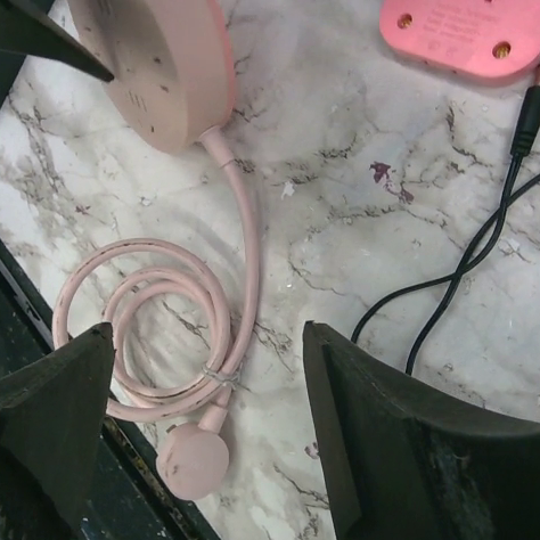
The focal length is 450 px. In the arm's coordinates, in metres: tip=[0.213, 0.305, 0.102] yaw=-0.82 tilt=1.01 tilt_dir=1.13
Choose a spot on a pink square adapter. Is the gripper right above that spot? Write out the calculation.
Pink square adapter: at (487, 40)
Going straight down, the gripper lands at: (308, 319)
Error right in the picture ≈ 0.083 m
Error up in the picture ≈ 0.108 m
Picture right, in the arm's axes = (cos(yaw), sin(yaw)) = (cos(-0.82), sin(-0.82)) = (0.682, -0.731)
Picture up, in the arm's axes = (-sin(yaw), cos(yaw)) = (0.731, 0.682)
Move = error right × picture right + error up × picture up = 0.083 × (0.682, -0.731) + 0.108 × (0.731, 0.682) = (0.136, 0.013) m
New position = tip + move = (0.213, 0.305) + (0.136, 0.013) = (0.349, 0.318) m
Length of the move = √(0.136² + 0.013²) = 0.137 m
Lined up (within 0.02 m)? 0.137 ≥ 0.02, so no
